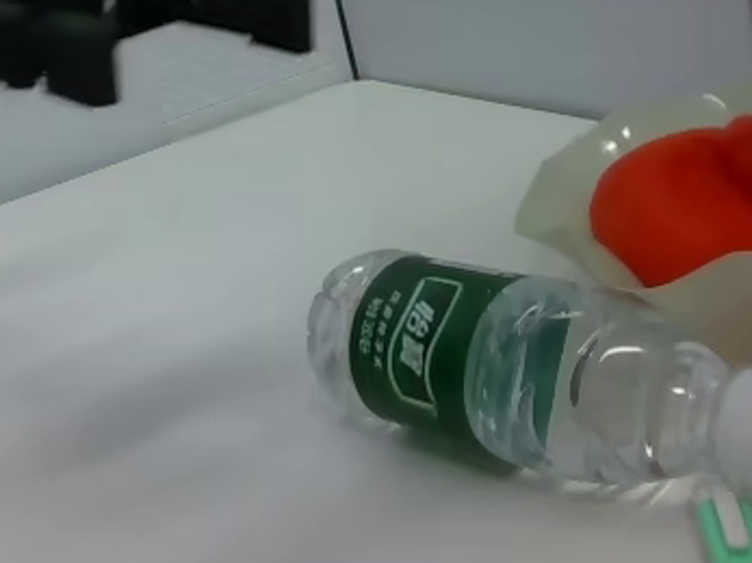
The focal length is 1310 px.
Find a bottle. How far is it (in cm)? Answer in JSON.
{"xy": [564, 377], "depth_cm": 39.6}
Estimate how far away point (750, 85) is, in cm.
57.4
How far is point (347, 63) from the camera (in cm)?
100.3
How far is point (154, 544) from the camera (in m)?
0.43
